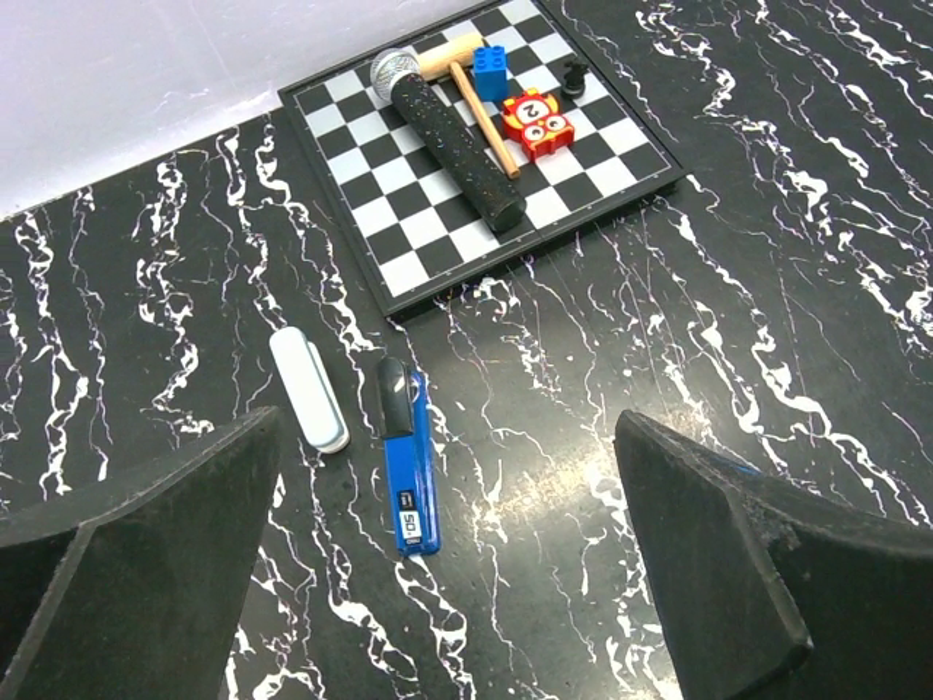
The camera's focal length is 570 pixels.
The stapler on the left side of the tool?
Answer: Yes
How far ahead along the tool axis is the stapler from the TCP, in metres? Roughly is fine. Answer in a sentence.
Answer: In the pointing direction, the distance still to close between the jaws and the stapler is 0.13 metres.
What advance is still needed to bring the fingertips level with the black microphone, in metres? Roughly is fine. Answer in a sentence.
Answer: The fingertips would come level with the black microphone after a forward move of 0.41 metres.
